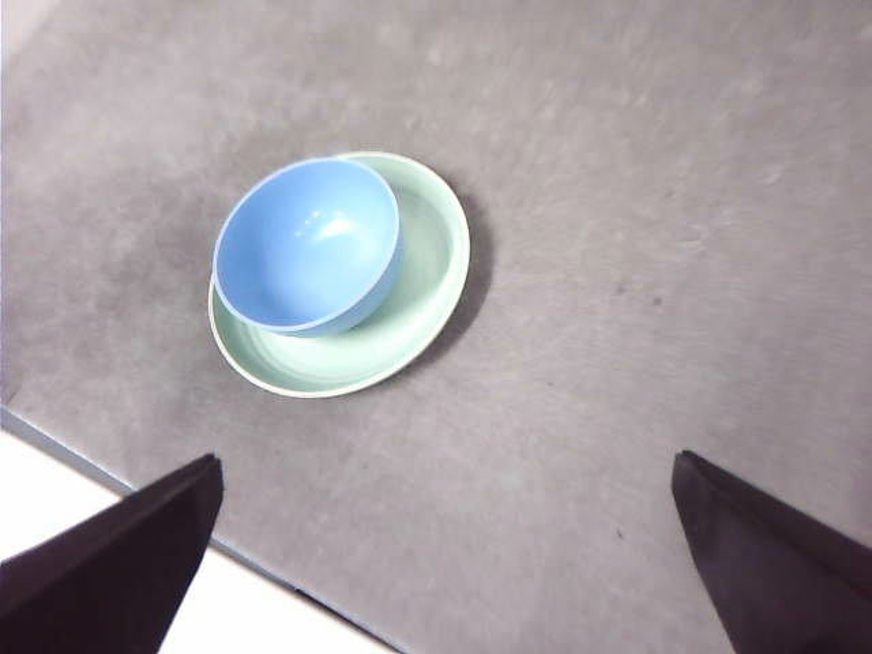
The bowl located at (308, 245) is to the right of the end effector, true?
No.
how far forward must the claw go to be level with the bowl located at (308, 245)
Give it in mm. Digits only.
360
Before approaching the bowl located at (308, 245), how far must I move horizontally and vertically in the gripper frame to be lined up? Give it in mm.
left: 107 and down: 42
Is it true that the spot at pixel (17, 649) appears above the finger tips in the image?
No.
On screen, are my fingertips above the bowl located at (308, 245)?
No.
